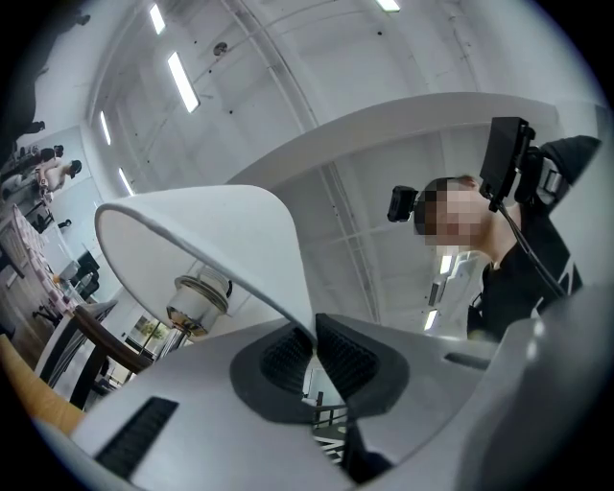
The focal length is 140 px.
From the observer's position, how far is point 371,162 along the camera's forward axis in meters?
1.82

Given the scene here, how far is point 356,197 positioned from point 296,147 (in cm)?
155.7

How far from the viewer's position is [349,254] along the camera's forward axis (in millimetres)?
2865

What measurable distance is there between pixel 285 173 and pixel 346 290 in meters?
3.34

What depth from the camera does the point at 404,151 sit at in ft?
5.28

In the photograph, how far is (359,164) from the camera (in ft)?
6.14

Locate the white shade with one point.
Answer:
[222,230]

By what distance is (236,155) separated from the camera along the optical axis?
2.19 meters

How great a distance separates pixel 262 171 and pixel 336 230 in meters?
1.90

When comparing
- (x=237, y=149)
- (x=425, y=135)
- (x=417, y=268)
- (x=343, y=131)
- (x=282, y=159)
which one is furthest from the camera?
(x=417, y=268)

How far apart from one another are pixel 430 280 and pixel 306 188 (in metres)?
3.38

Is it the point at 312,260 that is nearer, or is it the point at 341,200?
the point at 341,200

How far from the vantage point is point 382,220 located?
2278 millimetres

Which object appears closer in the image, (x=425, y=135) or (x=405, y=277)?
(x=425, y=135)

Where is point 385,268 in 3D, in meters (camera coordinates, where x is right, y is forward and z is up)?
(1.614, 2.847, -0.482)

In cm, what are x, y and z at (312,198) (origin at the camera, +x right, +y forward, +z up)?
(5.9, 237.7, 79.9)

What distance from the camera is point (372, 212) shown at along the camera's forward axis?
2.23 meters

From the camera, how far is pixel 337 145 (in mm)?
766
